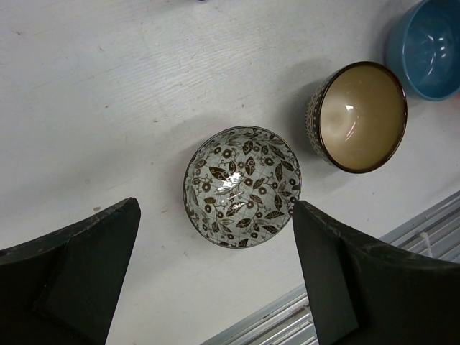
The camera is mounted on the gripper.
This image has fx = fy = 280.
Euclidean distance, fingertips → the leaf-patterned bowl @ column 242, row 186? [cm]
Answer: It measures 16.5 cm.
